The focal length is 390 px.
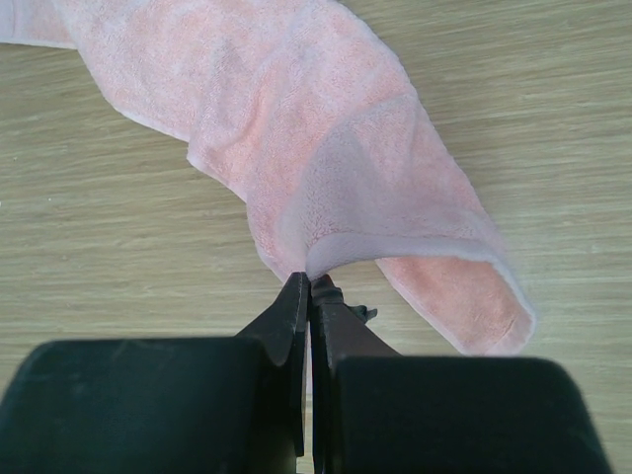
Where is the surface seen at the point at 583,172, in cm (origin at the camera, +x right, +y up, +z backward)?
(19.8, 4.8, -28.6)

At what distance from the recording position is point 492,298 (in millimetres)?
285

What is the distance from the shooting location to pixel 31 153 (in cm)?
39.5

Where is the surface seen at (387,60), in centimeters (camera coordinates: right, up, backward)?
(5.2, 13.1, -28.7)

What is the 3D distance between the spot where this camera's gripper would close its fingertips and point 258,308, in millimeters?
208

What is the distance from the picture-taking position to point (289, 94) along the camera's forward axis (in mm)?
305

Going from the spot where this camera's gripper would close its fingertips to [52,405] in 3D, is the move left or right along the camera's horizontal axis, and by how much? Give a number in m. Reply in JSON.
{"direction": "left", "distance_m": 0.018}

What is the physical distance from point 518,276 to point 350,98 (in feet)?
0.620

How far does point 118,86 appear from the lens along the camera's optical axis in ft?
1.118

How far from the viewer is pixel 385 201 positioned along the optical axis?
0.823ft

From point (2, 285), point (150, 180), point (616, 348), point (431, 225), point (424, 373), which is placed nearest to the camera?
point (424, 373)

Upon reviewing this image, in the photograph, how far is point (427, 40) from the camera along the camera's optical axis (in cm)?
30.7

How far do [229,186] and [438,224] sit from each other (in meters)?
0.182

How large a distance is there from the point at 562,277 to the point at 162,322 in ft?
1.138

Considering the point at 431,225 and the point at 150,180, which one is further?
the point at 150,180

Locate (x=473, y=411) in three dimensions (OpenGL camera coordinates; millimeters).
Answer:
(12, -14, -31)

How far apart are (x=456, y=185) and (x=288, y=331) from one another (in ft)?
0.718

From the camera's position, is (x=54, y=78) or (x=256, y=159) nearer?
(x=256, y=159)

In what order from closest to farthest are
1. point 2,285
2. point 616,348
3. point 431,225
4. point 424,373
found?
point 424,373 → point 431,225 → point 616,348 → point 2,285

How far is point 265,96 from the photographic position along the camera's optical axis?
1.044 ft

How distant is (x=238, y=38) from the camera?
0.332 meters

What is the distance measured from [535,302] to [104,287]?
39.0 centimetres

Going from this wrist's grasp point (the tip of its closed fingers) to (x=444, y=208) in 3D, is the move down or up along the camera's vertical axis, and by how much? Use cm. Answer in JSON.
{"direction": "up", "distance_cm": 3.7}

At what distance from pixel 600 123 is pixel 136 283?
1.362ft

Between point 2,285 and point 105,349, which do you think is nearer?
point 105,349

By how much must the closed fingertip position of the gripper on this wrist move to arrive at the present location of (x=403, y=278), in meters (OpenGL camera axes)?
(0.069, -0.015, -0.148)

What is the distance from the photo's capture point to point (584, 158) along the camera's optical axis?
285mm
